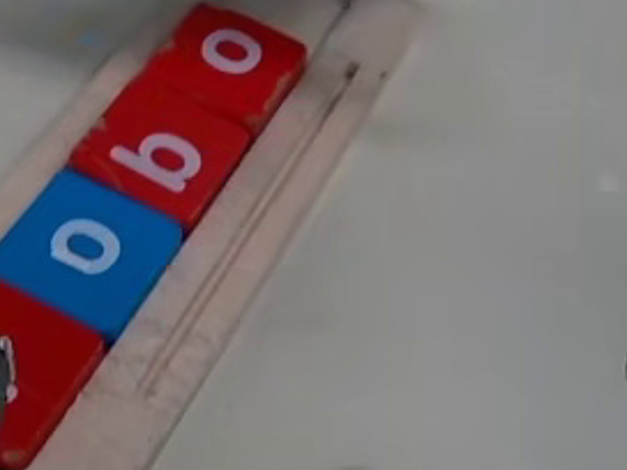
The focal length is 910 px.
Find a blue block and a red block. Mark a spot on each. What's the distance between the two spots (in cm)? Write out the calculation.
Blue block: pixel (88, 249), depth ≈ 18.7 cm
Red block: pixel (160, 150), depth ≈ 20.2 cm
Offset across the image ≈ 2.6 cm
Depth offset = 20.2 - 18.7 = 1.5 cm
Total distance = √(offset across the image² + depth offset²) = √(2.6² + 1.5²) = 3.0 cm
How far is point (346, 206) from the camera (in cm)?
20.8
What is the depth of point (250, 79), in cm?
21.7
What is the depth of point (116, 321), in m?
0.18
